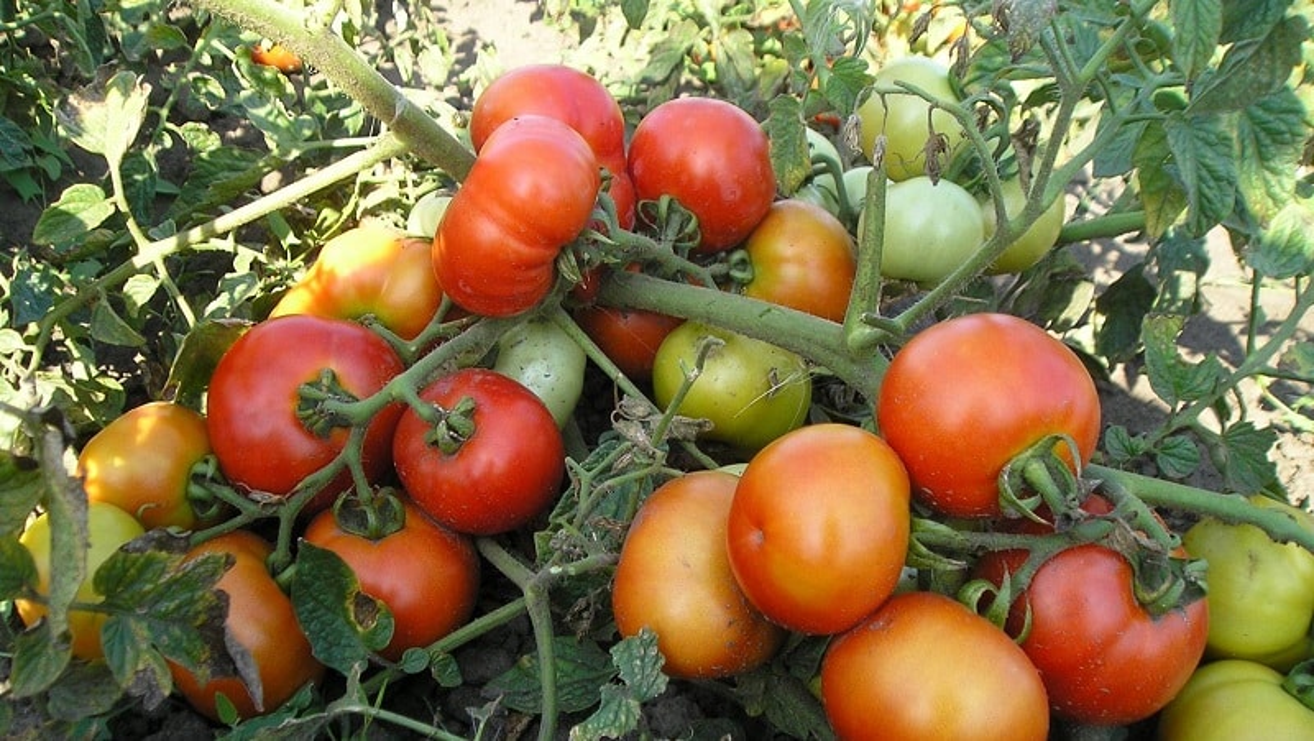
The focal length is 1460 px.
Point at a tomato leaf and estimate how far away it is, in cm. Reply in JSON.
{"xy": [337, 610], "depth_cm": 48.7}
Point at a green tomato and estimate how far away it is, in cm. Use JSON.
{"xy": [735, 385], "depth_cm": 55.8}
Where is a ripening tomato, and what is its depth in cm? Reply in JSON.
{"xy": [981, 406], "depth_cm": 43.5}
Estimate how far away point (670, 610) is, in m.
0.468
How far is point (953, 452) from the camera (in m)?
0.440
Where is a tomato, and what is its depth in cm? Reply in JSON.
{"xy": [1099, 635], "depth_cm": 44.2}
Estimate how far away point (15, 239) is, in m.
0.648
